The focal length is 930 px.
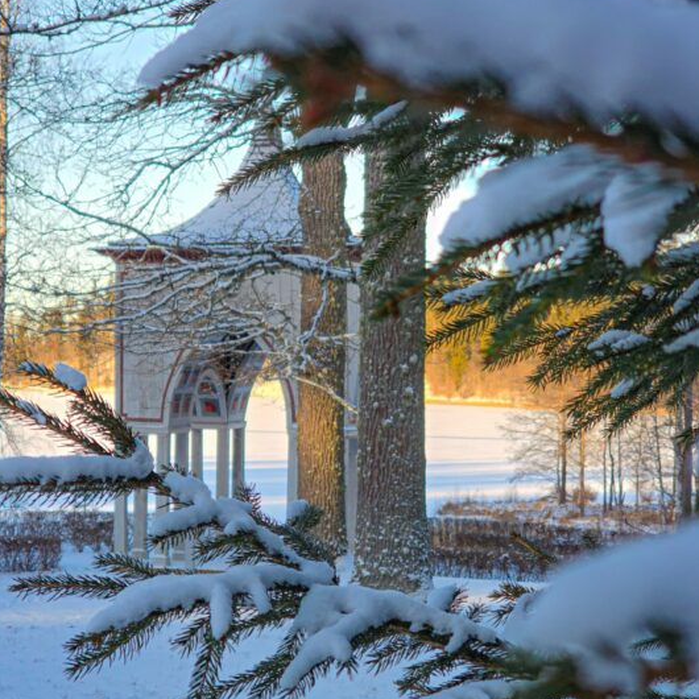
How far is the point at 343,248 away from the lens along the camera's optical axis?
9.50m

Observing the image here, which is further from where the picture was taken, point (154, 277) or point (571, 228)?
point (154, 277)

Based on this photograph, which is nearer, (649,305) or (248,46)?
(248,46)

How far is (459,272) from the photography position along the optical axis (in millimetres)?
1503

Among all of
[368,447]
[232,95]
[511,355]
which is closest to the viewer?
[232,95]

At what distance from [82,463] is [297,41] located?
1014 millimetres

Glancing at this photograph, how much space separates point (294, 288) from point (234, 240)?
11.5 ft

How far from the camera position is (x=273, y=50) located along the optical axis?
0.47 m

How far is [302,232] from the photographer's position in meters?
10.5

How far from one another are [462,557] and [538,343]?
12.0 meters

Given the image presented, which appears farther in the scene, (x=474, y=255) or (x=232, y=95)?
(x=232, y=95)

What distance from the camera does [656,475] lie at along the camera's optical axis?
19982mm

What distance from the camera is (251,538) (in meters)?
1.49

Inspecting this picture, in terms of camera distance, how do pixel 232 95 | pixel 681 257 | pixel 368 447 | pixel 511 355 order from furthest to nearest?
pixel 368 447 > pixel 511 355 > pixel 681 257 > pixel 232 95

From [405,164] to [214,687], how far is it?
0.91 m

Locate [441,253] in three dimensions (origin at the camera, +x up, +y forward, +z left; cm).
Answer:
(6, 61, -6)

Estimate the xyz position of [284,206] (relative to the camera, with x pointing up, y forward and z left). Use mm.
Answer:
(2006, 12949, 914)

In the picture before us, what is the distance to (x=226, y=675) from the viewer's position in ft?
24.5

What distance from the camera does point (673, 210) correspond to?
55 cm

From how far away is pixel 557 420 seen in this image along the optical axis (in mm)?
22538

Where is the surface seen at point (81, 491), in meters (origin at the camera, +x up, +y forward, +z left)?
(-0.21, 1.37, 0.40)

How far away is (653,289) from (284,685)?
0.82 meters

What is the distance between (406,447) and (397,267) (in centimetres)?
171
